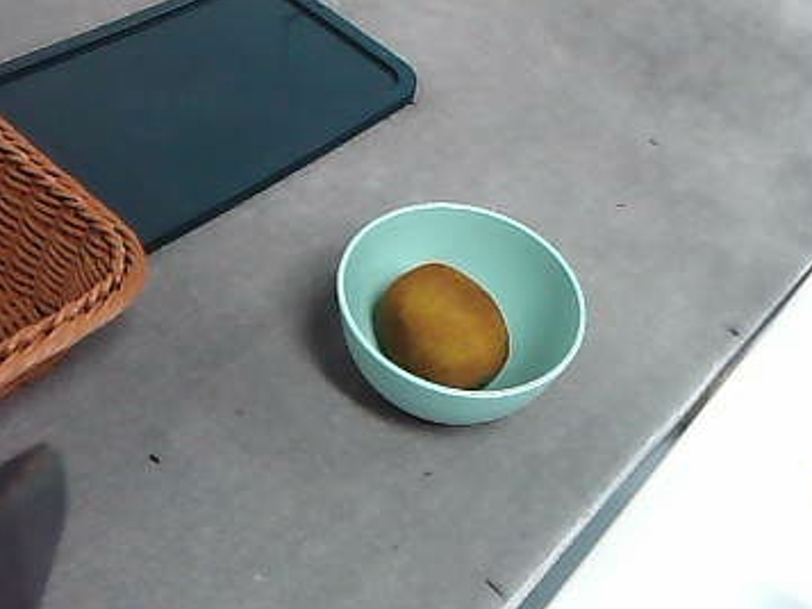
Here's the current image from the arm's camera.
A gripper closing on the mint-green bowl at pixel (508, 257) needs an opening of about 12 cm.
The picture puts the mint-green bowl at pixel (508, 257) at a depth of 54 cm.
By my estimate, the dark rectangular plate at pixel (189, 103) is 62 cm from the camera.
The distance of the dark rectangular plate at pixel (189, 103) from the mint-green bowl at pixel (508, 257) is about 22 cm.
